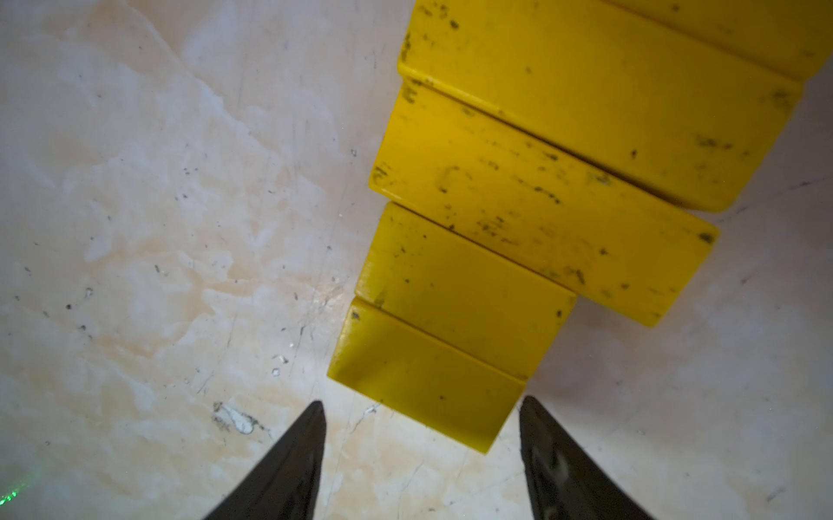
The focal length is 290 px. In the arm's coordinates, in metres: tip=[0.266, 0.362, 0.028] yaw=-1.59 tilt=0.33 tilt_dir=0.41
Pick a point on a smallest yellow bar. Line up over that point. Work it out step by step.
Smallest yellow bar: at (429, 378)
Spot straight below the gripper: (421, 416)
Error right in the image ≈ 0.003 m
Error up in the image ≈ 0.014 m
Image right, in the arm's axes = (cos(yaw), sin(yaw)) = (cos(-1.59), sin(-1.59)) = (-0.019, -1.000)
Image up, in the arm's axes = (-sin(yaw), cos(yaw)) = (1.000, -0.019)
Move = error right × image right + error up × image up = 0.003 × (-0.019, -1.000) + 0.014 × (1.000, -0.019) = (0.014, -0.003) m
New position = tip + move = (0.266, 0.362) + (0.014, -0.003) = (0.280, 0.359) m
Distance to move = √(0.014² + (-0.003)²) = 0.014 m
Lined up before moving (within 0.02 m)? 0.014 < 0.02, so yes
